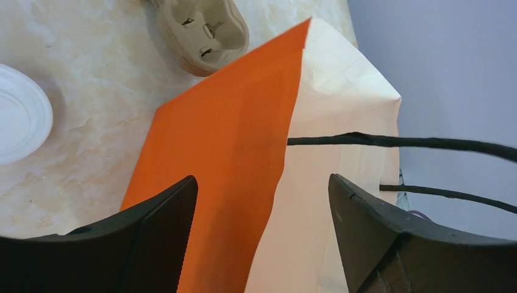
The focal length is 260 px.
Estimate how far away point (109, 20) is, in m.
0.324
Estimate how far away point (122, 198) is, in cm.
31.7
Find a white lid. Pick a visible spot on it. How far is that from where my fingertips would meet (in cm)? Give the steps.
Where the fingertips would meet: at (262, 180), depth ≈ 14.9 cm
White lid: at (25, 109), depth ≈ 25.1 cm
Ahead = object depth - fingertip depth = 25.1 - 14.9 = 10.2 cm
Right of the fingertips ≈ -22.8 cm
Down from the fingertips ≈ -5.5 cm
Distance = √(ahead² + right² + down²) = √(10.2² + (-22.8)² + (-5.5)²) = 25.6 cm
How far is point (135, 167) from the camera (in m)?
0.326
